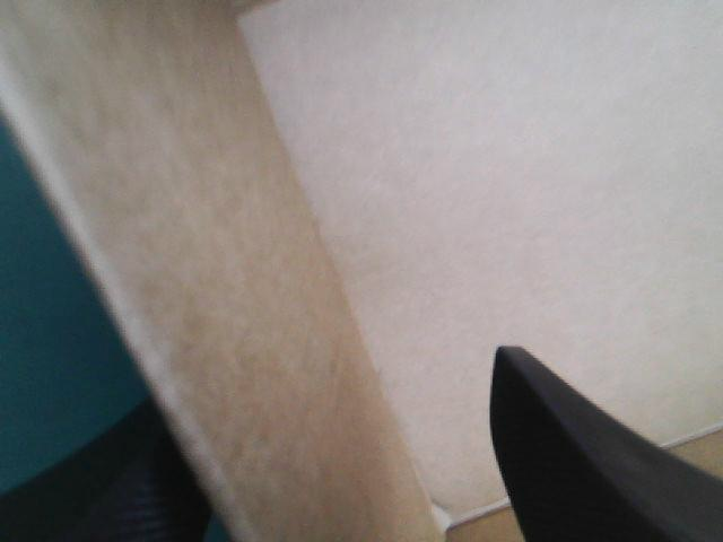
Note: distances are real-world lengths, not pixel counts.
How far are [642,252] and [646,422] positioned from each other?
2.45 inches

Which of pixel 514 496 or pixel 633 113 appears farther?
pixel 633 113

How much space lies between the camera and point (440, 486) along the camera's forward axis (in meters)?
0.195

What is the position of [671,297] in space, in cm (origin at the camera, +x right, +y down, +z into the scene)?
(10.2, 1.8, 18.3)

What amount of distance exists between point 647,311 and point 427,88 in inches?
4.04

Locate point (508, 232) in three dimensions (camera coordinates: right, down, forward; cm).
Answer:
(4.7, -0.4, 17.3)

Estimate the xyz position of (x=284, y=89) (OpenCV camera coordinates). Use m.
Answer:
(-0.020, -0.043, 0.157)

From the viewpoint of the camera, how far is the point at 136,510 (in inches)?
2.86

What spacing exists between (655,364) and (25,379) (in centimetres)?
20.4

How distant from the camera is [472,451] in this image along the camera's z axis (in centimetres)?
19.3

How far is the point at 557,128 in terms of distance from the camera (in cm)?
16.6

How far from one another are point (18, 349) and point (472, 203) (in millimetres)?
147

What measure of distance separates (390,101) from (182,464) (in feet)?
0.362

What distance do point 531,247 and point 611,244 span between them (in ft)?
0.084

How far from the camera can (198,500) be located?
99 millimetres

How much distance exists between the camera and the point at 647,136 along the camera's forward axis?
16.9 cm

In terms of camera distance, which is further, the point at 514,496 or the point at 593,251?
the point at 593,251

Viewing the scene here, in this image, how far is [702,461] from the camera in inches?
7.65

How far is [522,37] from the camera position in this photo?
0.521ft

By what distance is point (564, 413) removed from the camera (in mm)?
88

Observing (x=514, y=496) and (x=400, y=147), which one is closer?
(x=514, y=496)
